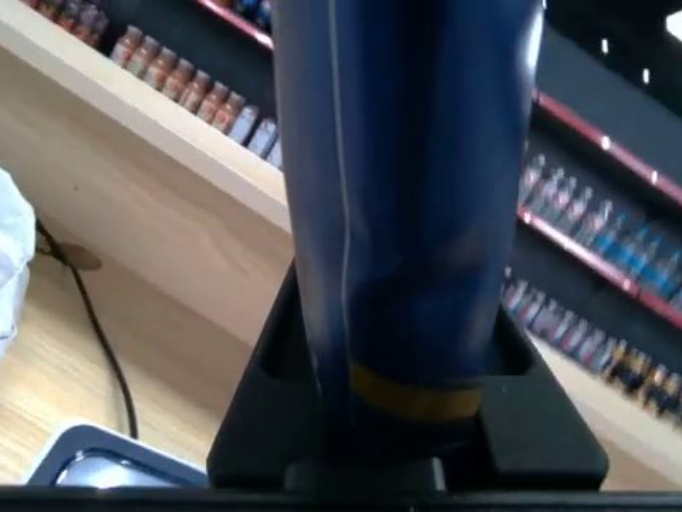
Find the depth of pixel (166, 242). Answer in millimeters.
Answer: 496 mm.
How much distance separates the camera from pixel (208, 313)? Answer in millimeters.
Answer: 504 mm.
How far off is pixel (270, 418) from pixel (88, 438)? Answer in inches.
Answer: 8 in.
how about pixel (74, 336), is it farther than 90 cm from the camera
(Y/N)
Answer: N.
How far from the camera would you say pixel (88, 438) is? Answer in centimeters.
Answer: 22 cm.
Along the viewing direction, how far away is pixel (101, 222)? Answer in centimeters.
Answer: 50 cm.
